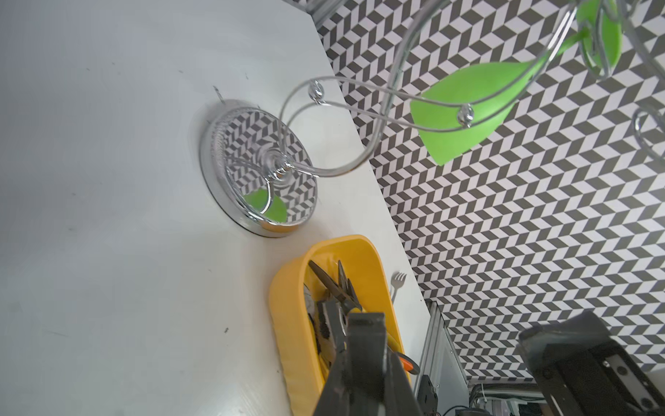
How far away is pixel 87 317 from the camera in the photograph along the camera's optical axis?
0.168 m

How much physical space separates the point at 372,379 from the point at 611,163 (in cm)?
61.1

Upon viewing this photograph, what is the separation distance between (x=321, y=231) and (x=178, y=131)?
207 mm

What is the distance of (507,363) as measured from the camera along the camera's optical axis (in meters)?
0.643

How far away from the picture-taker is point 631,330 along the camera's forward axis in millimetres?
474

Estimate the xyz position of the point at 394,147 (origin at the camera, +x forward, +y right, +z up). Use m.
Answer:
(0.592, 0.156, 0.137)

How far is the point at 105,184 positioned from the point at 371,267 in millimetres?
291

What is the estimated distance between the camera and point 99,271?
17.9 cm

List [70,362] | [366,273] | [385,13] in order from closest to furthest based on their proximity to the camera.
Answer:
[70,362], [366,273], [385,13]

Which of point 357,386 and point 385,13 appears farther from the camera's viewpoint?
point 385,13

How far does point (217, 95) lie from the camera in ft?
0.994

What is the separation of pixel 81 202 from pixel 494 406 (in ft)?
3.209

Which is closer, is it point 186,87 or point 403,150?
point 186,87

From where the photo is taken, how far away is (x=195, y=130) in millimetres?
267

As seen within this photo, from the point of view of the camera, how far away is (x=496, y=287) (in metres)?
0.585

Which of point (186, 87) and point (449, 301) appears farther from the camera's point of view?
point (449, 301)

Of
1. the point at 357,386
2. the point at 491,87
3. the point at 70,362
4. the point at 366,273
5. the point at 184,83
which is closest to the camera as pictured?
the point at 357,386

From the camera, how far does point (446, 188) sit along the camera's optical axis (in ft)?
1.858

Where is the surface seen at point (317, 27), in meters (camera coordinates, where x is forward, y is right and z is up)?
(0.576, -0.028, 0.382)

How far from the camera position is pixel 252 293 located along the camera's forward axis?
0.259m

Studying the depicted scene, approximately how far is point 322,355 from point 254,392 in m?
0.071

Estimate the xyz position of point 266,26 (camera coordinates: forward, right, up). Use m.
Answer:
(0.414, -0.103, 0.271)

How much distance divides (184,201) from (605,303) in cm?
80.9
